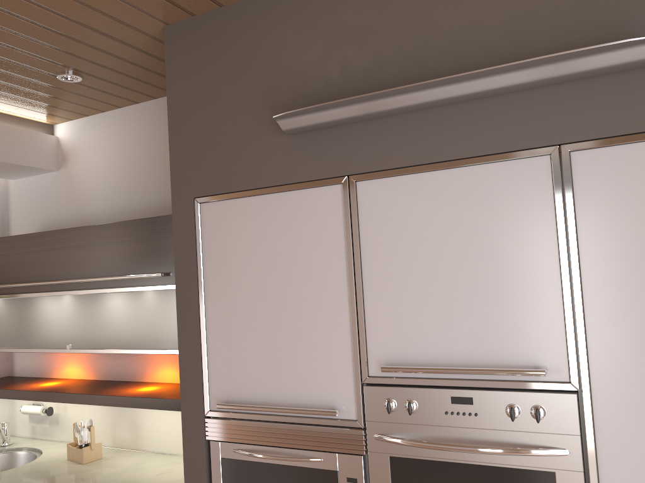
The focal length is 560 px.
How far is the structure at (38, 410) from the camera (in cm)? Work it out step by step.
Opposite edges: (20, 408), (53, 411)
True span ≈ 18.7 cm
Apparent span = sqrt((53 - 20)^2 + (411 - 408)^2) = 33 px
Distance = focal length * true span / apparent span = 560 * 18.7 / 33 = 317.3 cm
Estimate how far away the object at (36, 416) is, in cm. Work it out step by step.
Opposite edges: (20, 410), (46, 410)
True span ≈ 15.0 cm
Apparent span = 46 - 20 = 26 px
Distance = focal length * true span / apparent span = 560 * 15.0 / 26 = 323.1 cm
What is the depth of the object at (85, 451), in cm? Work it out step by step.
Opposite edges: (76, 423), (76, 462)
True span ≈ 19.6 cm
Apparent span = 462 - 423 = 39 px
Distance = focal length * true span / apparent span = 560 * 19.6 / 39 = 281.4 cm
